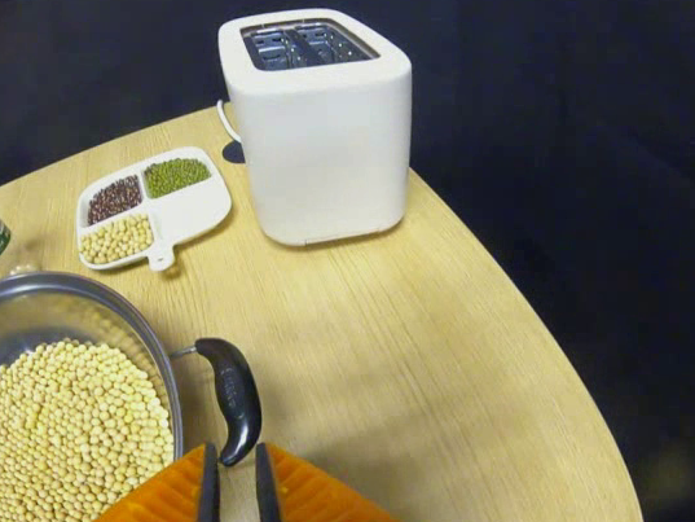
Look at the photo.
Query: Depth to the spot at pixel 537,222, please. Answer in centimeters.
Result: 73.4
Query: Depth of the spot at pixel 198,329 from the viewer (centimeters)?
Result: 28.3
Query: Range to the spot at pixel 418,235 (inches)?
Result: 13.7
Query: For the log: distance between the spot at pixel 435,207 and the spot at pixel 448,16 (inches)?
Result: 18.7
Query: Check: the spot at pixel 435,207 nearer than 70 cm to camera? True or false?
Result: true
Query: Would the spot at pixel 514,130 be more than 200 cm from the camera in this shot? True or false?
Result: false
